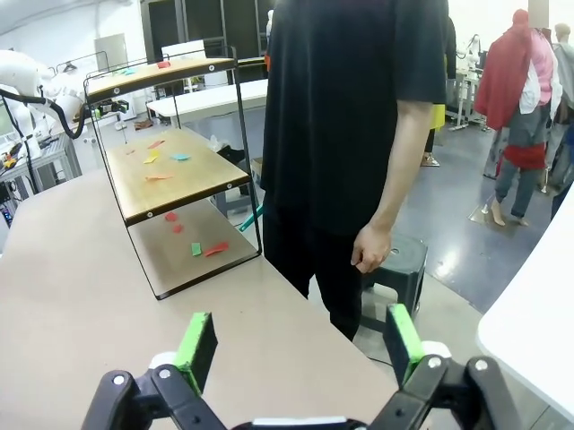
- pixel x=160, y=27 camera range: 5533 mm
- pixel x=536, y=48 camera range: 1342 mm
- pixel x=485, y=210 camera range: 2154 mm
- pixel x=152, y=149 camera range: 663 mm
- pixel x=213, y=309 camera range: 487 mm
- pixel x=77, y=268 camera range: 583 mm
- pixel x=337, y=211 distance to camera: 696 mm
